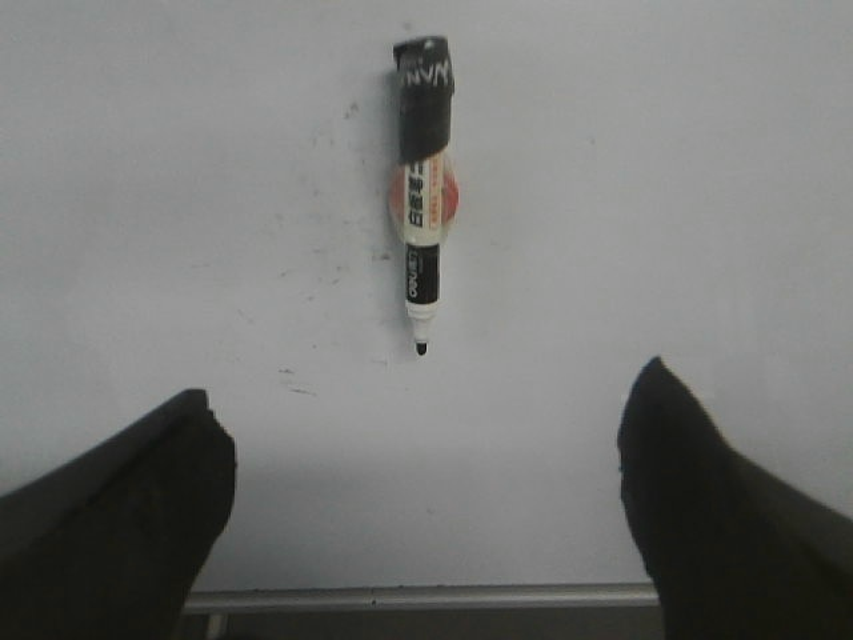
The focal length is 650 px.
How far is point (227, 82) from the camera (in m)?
0.270
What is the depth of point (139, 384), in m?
0.334
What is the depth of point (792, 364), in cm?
32.0
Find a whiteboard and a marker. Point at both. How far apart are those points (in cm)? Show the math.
Whiteboard: at (653, 152), depth: about 28.0 cm
Marker: at (424, 72), depth: about 23.9 cm
Difference in the image plane: about 10.0 cm
Depth difference = 28.0 - 23.9 = 4.1 cm
Total distance = sqrt(difference in the image plane^2 + depth difference^2) = sqrt(10.0^2 + 4.1^2) = 10.8 cm
